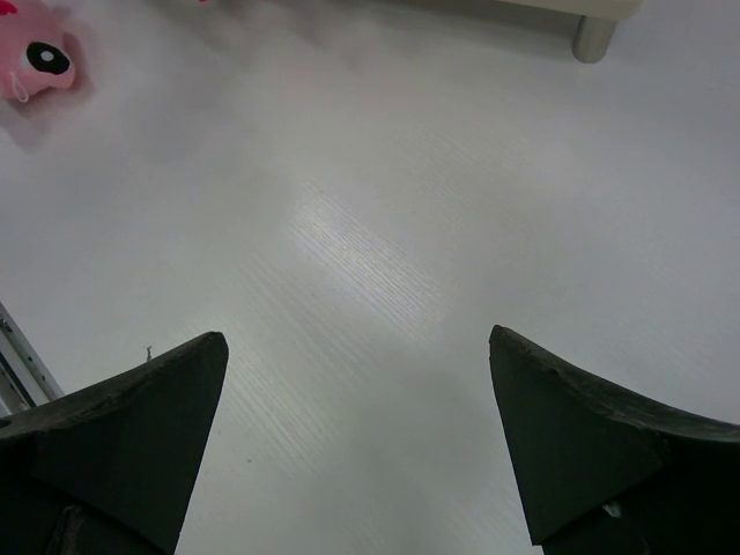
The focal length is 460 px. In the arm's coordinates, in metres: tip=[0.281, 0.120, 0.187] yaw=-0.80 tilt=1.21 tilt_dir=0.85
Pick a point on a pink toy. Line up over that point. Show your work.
Pink toy: at (35, 63)
Spot straight below the gripper: (412, 387)
Gap right in the picture ≈ -0.315 m
Gap up in the picture ≈ 0.279 m
Picture right, in the arm's axes = (cos(yaw), sin(yaw)) = (cos(-0.80), sin(-0.80)) = (0.697, -0.717)
Picture up, in the arm's axes = (-sin(yaw), cos(yaw)) = (0.717, 0.697)
Move = gap right × picture right + gap up × picture up = -0.315 × (0.697, -0.717) + 0.279 × (0.717, 0.697) = (-0.020, 0.420) m
Target = tip + move = (0.281, 0.120) + (-0.020, 0.420) = (0.261, 0.540) m
Distance to move = √((-0.020)² + 0.420²) = 0.420 m
Lined up before the move (within 0.02 m)? 0.420 ≥ 0.02, so no
